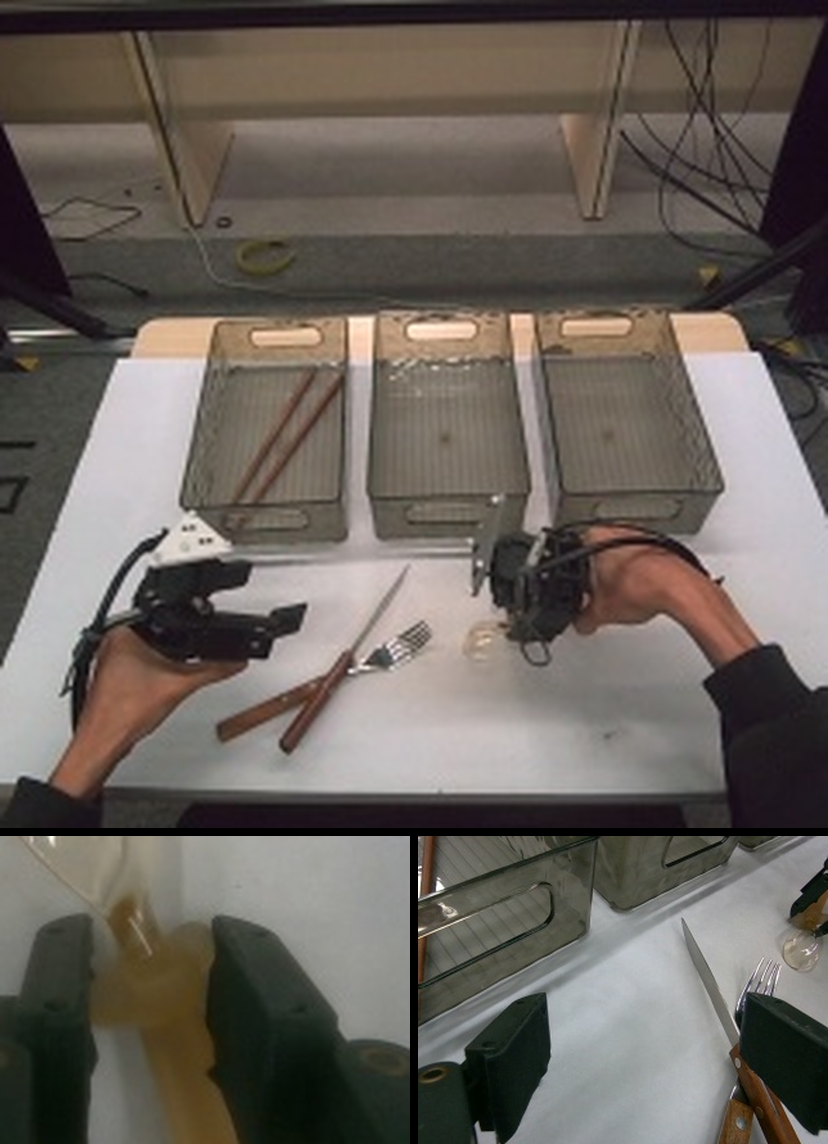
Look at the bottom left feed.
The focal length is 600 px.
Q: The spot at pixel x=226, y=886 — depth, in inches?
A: The depth is 4.4 inches.
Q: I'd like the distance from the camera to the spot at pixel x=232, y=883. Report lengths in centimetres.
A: I'd estimate 11.2 centimetres.
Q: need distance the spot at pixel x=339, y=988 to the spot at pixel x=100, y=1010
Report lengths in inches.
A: About 1.9 inches, straight-line.
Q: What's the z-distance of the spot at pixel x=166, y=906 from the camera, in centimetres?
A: Somewhere near 10.1 centimetres.
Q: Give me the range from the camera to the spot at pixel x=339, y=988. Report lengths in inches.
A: 4.8 inches or so.
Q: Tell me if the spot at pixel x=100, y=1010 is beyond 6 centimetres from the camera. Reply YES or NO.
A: YES.
